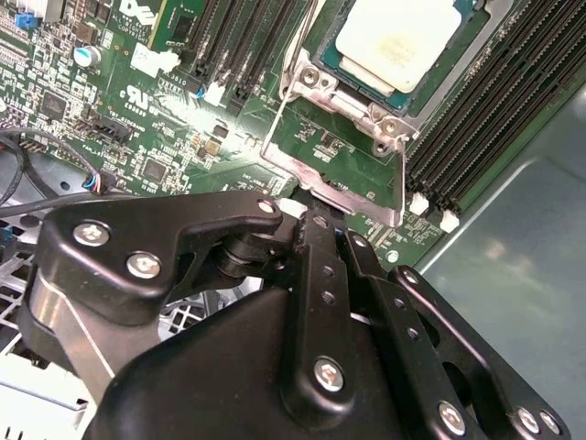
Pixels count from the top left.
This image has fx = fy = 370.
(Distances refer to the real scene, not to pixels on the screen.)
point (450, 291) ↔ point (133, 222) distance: 7 inches
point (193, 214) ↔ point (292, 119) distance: 4 inches
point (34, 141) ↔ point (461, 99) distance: 9 inches
